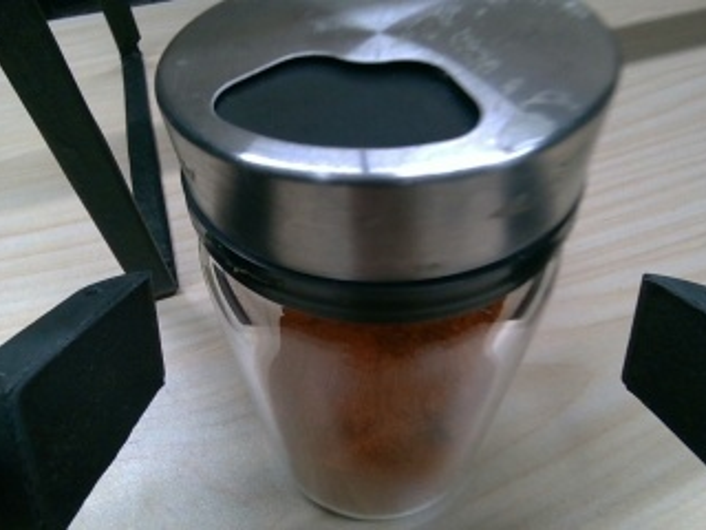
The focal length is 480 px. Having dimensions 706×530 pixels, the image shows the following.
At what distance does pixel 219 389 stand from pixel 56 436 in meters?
0.14

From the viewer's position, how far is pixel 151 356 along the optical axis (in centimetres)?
9.1

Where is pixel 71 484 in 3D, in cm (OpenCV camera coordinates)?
(-4.0, 3.1, 6.8)

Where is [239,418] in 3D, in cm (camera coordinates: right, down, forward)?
(-4.5, 6.1, 18.9)

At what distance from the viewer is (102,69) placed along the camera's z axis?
39.5cm

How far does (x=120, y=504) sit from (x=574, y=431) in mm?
171

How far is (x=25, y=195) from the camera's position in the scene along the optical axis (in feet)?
0.93

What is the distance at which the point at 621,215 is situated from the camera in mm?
262

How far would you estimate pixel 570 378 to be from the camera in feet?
0.66

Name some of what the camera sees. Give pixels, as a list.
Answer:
- jar (382, 274)

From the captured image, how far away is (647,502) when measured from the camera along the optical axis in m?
0.17

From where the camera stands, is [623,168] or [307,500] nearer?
[307,500]

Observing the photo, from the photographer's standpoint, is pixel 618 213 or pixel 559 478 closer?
pixel 559 478

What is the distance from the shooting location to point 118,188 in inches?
7.06

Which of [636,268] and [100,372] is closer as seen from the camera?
[100,372]

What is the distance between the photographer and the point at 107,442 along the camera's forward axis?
0.08m

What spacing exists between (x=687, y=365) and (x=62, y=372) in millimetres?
100

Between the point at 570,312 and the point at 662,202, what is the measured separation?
0.10 meters
